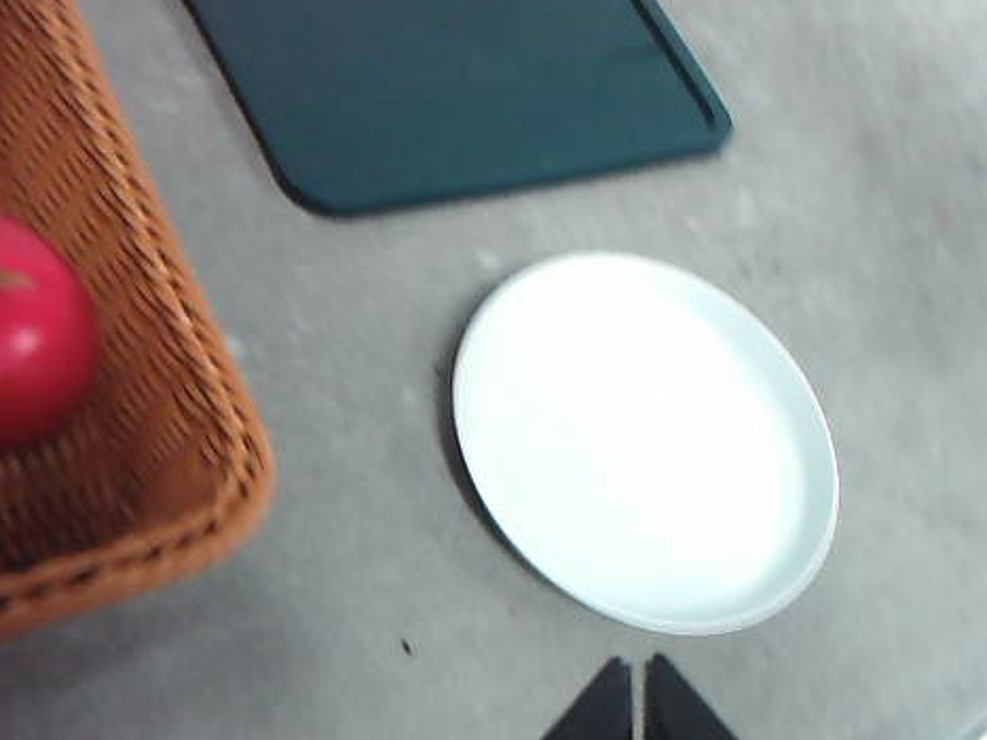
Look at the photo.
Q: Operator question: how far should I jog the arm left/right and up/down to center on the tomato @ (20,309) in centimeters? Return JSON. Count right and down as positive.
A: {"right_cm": -17.4, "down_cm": -1.4}
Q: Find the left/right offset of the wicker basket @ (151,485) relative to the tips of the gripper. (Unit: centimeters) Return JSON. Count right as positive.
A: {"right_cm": -16.3}
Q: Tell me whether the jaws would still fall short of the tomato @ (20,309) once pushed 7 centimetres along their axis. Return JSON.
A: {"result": true}
